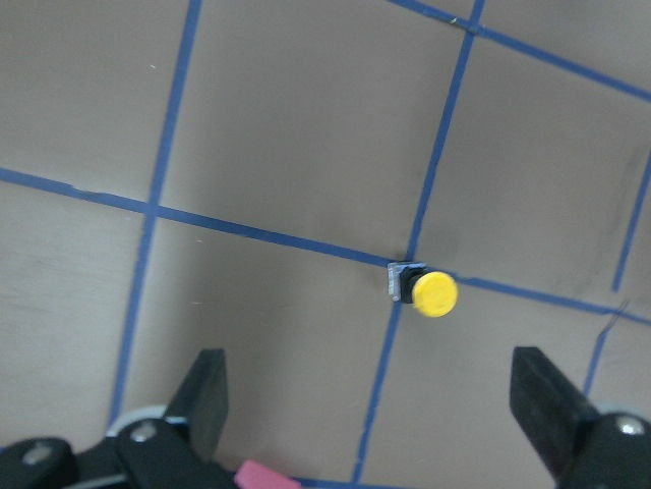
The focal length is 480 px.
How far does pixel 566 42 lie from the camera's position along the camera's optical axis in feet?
1.530

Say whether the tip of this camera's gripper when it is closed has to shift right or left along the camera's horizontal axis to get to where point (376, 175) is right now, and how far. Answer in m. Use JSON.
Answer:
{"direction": "right", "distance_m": 0.029}

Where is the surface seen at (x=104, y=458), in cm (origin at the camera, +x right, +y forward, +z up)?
(-4.7, 9.7, -4.4)

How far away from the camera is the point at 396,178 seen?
45.0 centimetres

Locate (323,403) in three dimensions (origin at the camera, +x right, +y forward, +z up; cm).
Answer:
(-1.0, 46.7, -15.8)

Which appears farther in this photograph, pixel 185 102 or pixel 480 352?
pixel 480 352

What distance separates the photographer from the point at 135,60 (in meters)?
0.389

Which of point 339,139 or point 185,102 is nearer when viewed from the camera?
point 185,102

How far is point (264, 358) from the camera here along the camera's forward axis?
44.9 centimetres

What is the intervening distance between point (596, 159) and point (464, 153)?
0.149 m

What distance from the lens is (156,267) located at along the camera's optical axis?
416 millimetres

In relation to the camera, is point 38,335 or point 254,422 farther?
point 254,422

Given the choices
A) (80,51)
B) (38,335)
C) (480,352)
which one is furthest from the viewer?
(480,352)

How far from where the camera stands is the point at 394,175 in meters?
0.449

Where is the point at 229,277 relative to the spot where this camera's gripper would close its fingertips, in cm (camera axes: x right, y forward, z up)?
(-10.6, 27.2, 0.7)

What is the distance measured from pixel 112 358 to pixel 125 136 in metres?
0.194

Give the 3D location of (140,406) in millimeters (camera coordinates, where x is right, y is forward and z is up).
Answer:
(-175, 432, -149)

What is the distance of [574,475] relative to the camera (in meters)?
0.078

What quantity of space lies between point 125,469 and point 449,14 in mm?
455

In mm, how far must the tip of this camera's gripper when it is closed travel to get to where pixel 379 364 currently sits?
327

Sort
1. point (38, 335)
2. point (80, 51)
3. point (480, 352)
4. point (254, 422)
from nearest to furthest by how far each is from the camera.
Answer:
1. point (80, 51)
2. point (38, 335)
3. point (254, 422)
4. point (480, 352)

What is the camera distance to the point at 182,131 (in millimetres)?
405

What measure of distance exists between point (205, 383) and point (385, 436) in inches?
15.99

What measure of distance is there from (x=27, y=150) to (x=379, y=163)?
0.973ft

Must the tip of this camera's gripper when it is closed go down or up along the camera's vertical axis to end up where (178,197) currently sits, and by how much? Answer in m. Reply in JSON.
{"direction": "up", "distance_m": 0.078}

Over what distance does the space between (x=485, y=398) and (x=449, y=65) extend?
1.118 feet

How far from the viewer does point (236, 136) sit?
41.4 cm
